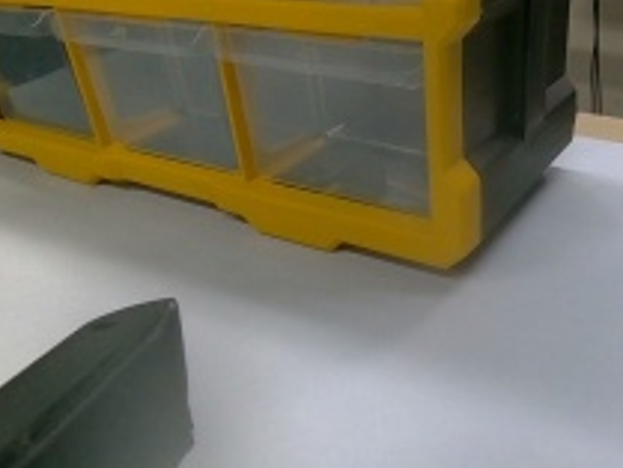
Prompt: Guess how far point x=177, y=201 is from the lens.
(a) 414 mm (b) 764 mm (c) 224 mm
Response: (a) 414 mm

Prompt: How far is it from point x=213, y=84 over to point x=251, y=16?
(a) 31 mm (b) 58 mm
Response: (b) 58 mm

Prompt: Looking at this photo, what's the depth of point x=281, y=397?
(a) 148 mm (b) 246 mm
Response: (b) 246 mm

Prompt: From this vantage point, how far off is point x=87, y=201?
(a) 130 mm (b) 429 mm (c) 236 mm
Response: (b) 429 mm

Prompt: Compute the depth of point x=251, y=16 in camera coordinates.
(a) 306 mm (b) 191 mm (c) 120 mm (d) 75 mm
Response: (a) 306 mm

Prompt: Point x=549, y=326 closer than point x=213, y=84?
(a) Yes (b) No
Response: (a) Yes

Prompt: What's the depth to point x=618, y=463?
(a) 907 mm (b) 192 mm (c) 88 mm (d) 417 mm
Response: (b) 192 mm

